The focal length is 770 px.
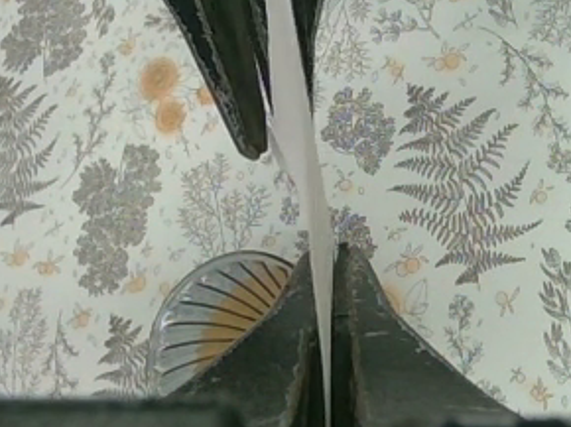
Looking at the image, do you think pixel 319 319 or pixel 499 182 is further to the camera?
pixel 499 182

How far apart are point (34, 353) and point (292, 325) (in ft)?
1.98

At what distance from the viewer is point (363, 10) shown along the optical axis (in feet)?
1.99

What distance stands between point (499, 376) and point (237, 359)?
436 millimetres

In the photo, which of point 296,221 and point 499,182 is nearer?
point 499,182

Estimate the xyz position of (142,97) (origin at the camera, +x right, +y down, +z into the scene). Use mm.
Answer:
(-124, -102, 683)

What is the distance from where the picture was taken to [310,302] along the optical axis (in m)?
0.12

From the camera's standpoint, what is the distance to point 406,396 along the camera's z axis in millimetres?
80

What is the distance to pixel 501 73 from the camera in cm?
54.4

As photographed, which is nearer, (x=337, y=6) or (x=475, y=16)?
(x=475, y=16)

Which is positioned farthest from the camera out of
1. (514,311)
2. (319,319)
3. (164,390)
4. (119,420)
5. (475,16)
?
(475,16)

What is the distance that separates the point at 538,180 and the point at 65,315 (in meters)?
0.40

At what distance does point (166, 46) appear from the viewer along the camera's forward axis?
0.69 m

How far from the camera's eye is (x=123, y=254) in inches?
25.56

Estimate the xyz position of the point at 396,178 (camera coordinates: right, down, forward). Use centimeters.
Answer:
(8.2, -2.6, 56.0)

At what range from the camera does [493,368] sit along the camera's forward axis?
499 millimetres

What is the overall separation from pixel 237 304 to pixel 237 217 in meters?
0.16

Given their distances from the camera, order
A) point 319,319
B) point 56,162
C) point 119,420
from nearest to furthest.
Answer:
point 119,420 < point 319,319 < point 56,162

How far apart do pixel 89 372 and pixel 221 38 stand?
20.28 inches

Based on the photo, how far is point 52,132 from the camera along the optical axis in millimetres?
717

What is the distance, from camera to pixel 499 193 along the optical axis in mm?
525

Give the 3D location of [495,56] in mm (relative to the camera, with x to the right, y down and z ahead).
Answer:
(154, -115, 550)

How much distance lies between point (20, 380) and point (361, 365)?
62.7 cm
